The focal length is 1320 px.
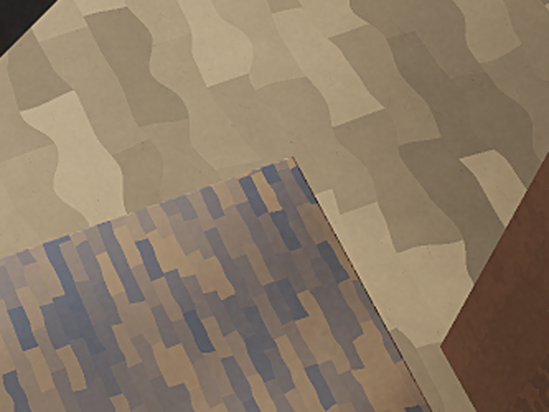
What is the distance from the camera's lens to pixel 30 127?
1658mm

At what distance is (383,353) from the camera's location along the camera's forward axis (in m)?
0.89

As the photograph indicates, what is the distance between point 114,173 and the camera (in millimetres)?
1639

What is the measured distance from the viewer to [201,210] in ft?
3.03
